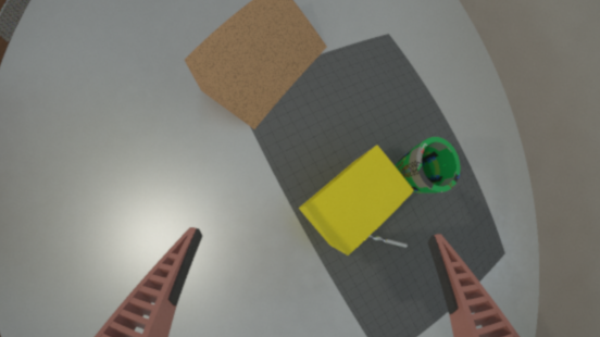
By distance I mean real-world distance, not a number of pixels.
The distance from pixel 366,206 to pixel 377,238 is 70 mm.
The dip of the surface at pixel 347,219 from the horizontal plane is 0 degrees.
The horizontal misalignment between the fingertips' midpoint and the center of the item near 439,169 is 124 mm.
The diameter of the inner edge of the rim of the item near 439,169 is 37 mm.
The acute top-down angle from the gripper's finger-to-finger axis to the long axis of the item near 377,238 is 15 degrees.
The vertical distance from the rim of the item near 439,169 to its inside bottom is 50 mm.
